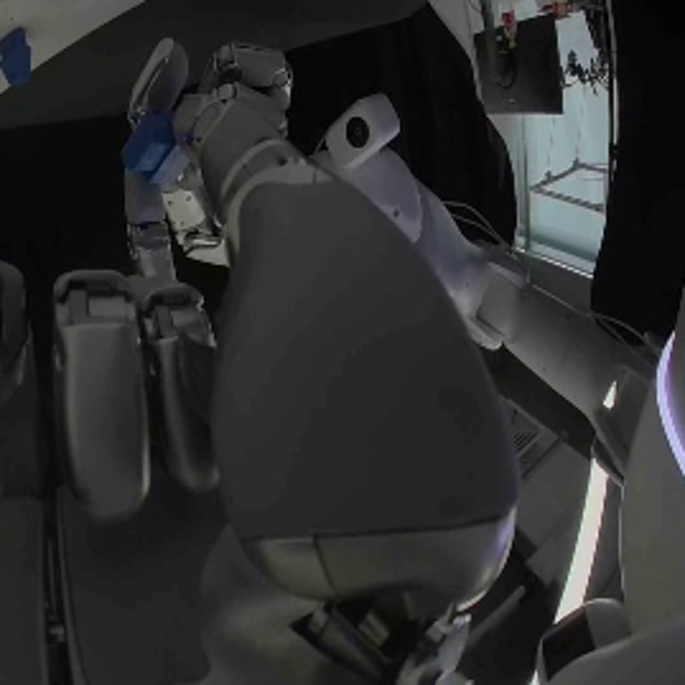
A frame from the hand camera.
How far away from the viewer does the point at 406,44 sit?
It's roughly 108 centimeters from the lens.
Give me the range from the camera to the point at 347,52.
I'd say 99 centimeters.
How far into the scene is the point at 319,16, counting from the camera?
35 centimeters or so.
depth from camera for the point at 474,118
130 centimeters from the camera.
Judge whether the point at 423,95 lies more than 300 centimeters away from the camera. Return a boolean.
false
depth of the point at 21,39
Depth: 10 centimeters.
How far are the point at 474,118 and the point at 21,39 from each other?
That's roughly 155 centimeters.
